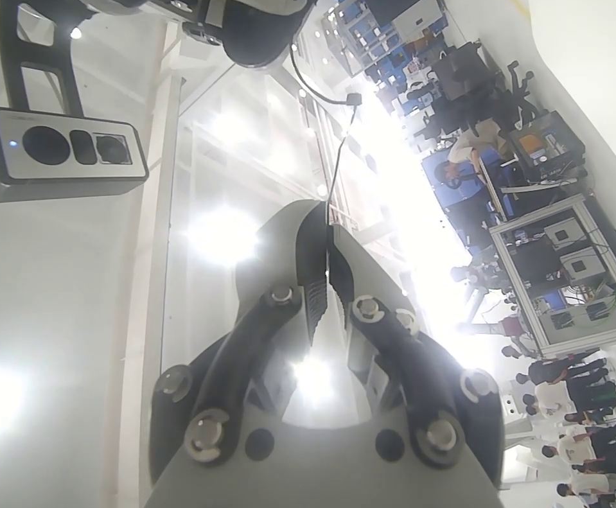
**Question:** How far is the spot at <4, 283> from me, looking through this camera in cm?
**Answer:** 306 cm.

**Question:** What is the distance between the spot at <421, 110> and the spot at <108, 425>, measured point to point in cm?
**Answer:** 554 cm.

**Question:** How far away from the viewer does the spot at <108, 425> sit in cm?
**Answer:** 357 cm.

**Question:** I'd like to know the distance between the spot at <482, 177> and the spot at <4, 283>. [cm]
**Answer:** 479 cm.

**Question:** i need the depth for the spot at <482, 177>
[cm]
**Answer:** 279 cm.

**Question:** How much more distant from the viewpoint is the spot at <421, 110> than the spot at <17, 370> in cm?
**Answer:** 114 cm.

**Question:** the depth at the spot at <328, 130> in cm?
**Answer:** 665 cm.

